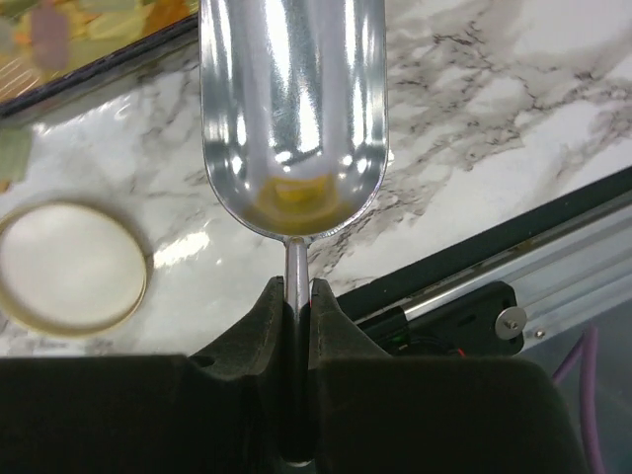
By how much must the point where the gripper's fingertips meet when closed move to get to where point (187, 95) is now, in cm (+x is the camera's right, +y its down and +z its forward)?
(-6.8, -10.1, 6.9)

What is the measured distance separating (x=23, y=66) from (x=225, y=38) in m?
0.137

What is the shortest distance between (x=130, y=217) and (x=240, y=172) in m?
0.144

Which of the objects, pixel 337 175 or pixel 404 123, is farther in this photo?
pixel 404 123

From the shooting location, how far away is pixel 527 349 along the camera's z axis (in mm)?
337

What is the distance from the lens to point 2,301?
229 mm

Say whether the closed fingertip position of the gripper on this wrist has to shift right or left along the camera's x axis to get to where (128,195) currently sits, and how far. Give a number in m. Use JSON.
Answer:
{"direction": "left", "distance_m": 0.106}

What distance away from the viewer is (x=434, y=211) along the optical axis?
0.905 feet

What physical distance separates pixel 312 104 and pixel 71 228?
0.608 feet

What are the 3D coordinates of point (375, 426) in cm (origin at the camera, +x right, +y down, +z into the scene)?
(0.4, 1.5, 3.0)

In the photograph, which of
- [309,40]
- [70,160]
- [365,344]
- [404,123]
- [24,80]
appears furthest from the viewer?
[404,123]

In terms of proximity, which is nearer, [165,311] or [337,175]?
[337,175]

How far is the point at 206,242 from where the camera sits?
0.246 m

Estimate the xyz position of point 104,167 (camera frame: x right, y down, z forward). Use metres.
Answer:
(-0.123, -0.041, 0.220)

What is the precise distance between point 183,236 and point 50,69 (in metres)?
0.108

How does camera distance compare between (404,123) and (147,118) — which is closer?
(147,118)

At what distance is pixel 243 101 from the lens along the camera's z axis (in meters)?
0.115

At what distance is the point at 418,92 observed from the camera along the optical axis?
0.809ft

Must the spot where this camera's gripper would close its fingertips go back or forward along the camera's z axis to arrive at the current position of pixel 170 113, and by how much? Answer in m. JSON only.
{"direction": "forward", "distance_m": 0.070}

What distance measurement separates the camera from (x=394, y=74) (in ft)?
0.787

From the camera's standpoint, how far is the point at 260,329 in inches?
3.75

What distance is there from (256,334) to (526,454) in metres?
0.071

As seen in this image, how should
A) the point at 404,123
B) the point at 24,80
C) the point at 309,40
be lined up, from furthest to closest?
1. the point at 404,123
2. the point at 24,80
3. the point at 309,40

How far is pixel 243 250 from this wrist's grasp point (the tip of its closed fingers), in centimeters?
11.4

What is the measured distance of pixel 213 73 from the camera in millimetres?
115

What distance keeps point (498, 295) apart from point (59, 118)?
0.318m

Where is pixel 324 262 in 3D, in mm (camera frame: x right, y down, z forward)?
(4, 16, 269)
